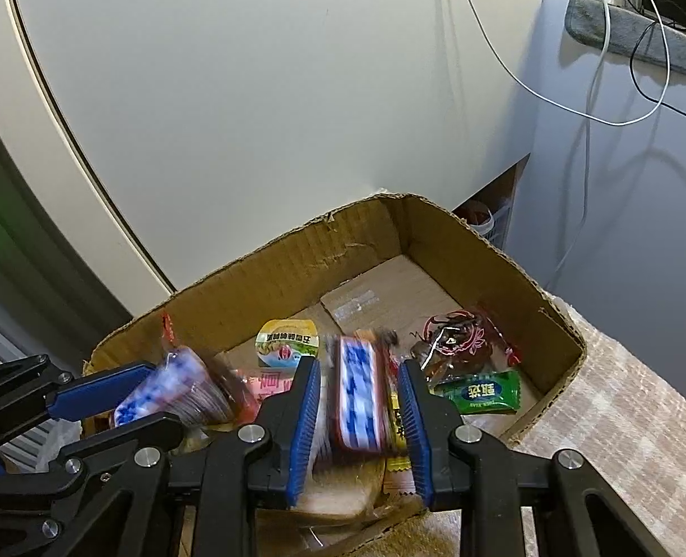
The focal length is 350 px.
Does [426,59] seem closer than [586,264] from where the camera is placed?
Yes

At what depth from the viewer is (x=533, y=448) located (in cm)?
16.0

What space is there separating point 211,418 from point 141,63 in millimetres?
213

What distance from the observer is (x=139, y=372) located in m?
0.132

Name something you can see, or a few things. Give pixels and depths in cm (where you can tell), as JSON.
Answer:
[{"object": "jelly cup", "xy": [287, 345], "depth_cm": 21.6}, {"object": "checked tablecloth", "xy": [633, 432], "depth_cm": 14.3}, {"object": "cardboard box", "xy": [297, 264], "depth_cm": 23.5}, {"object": "red-patterned clear bag", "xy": [459, 339]}, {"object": "green candy packet", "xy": [476, 391], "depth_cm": 18.0}]

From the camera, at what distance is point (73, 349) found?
0.350m

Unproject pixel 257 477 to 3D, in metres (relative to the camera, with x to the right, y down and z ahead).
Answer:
(-0.019, 0.044, 0.067)

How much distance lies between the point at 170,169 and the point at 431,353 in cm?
21.2

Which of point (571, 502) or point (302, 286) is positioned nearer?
point (571, 502)

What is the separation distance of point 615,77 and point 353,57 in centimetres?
42.3

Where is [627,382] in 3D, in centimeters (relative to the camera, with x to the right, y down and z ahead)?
(18.9, 6.9, 16.5)

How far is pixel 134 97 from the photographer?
172 mm

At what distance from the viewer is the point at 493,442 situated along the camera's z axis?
7.2 centimetres

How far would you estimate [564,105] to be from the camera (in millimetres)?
446

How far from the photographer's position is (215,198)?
0.257 metres

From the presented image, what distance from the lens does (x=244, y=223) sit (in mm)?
289

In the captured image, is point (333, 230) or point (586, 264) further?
point (586, 264)

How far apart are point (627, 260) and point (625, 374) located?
0.484 metres
